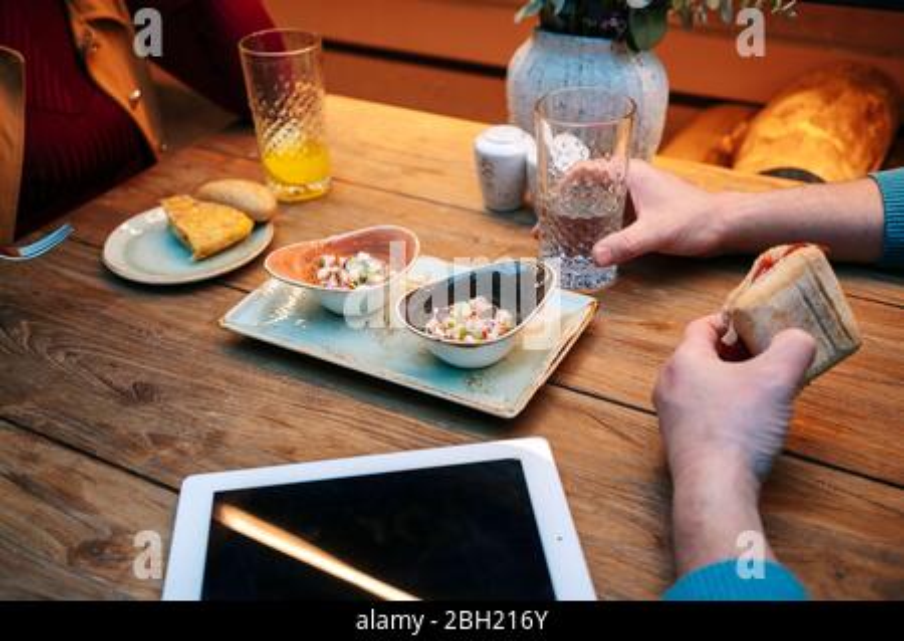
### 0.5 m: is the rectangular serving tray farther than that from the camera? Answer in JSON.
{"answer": true}

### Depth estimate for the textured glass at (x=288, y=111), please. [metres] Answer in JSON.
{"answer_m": 1.137}

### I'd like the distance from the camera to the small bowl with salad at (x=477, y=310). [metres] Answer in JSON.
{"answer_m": 0.896}

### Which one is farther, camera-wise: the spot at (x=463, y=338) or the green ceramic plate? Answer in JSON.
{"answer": "green ceramic plate"}

